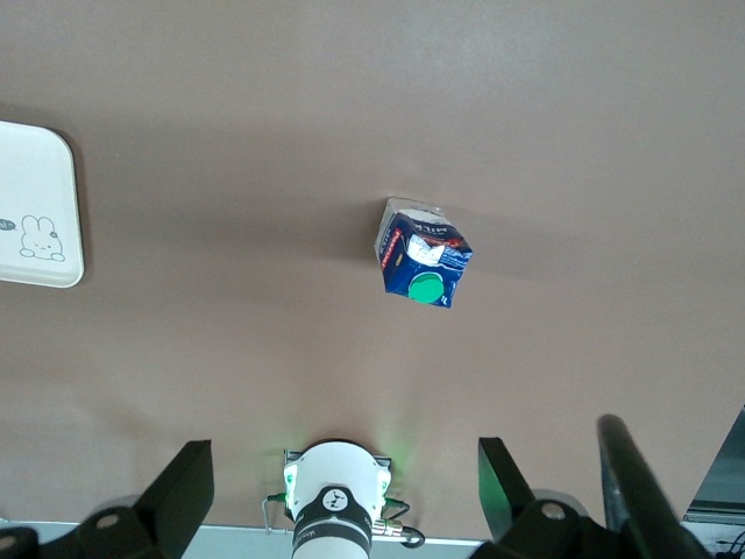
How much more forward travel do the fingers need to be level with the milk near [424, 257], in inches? That'd be 10.4 inches.
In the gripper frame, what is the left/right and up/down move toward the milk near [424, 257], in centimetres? The gripper should go 5.9 centimetres right and 5.1 centimetres up.
